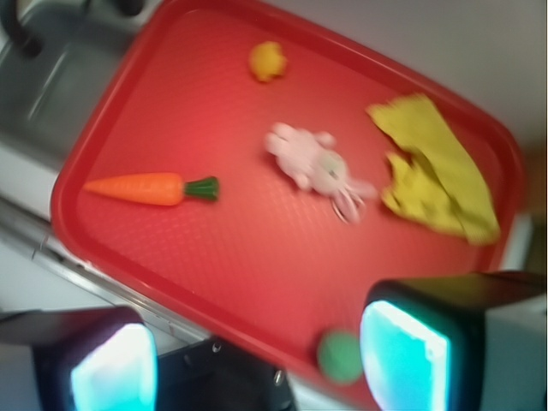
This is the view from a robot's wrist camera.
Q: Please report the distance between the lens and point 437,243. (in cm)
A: Approximately 25.8 centimetres.
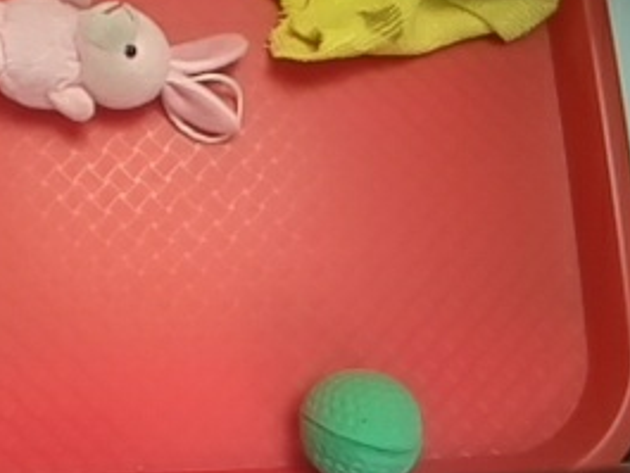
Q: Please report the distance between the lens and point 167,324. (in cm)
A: Approximately 27.9 centimetres.
